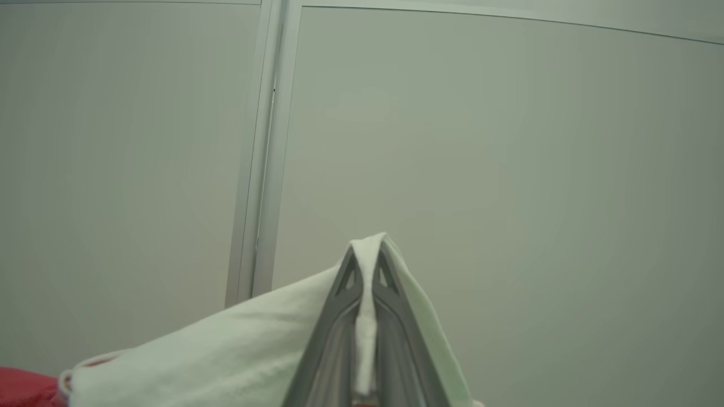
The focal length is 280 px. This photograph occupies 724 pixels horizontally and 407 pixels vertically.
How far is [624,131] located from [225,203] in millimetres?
623

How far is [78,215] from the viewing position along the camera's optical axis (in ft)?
1.504

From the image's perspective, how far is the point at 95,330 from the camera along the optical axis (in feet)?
1.456

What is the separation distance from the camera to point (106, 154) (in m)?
0.452

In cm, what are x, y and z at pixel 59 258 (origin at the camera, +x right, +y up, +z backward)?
(-51.9, -5.6, -45.6)

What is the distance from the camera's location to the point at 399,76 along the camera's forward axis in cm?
42.3

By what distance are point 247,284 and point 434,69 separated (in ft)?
1.457

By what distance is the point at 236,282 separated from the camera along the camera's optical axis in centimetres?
44.9

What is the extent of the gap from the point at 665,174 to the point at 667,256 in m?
0.125

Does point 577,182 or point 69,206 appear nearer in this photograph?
point 577,182

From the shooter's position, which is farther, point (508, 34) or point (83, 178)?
point (83, 178)

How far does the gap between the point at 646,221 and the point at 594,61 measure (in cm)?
25.6

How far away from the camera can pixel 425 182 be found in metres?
0.423

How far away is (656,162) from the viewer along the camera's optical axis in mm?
393

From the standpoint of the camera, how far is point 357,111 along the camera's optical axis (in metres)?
0.426

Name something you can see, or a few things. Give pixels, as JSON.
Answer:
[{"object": "garment", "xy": [226, 356]}]

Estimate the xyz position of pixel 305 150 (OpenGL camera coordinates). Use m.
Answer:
(-0.087, 0.116, -0.429)
